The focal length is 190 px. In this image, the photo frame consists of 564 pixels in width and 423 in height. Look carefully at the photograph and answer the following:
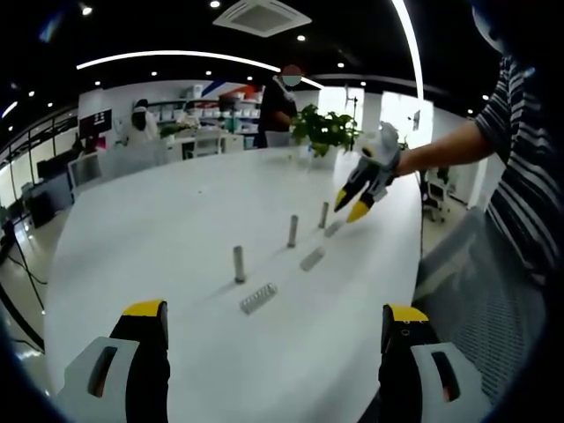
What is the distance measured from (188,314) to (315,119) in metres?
0.933

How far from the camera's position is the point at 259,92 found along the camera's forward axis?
15.178 ft

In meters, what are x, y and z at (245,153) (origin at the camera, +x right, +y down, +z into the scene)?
(-0.220, -0.427, 1.167)

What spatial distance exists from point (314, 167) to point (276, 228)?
61.8 cm

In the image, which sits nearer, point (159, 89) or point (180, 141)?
point (180, 141)

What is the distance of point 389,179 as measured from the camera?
0.997ft

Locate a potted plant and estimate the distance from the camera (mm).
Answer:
[328, 130], 809 mm

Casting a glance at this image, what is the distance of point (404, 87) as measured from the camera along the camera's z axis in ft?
9.683

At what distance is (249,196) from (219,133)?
259.9 cm

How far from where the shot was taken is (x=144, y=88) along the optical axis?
9.153ft

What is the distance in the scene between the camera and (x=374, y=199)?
0.317 meters

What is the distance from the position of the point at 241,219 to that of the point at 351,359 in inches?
13.31

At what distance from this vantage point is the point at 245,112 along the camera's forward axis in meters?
4.491

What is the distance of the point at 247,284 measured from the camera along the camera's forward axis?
248 millimetres

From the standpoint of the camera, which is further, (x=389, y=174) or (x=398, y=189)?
(x=398, y=189)

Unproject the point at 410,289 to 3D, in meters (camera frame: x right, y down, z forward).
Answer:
(0.215, 0.116, 0.234)

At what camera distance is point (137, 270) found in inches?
9.30

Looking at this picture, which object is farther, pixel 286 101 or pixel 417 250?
pixel 286 101
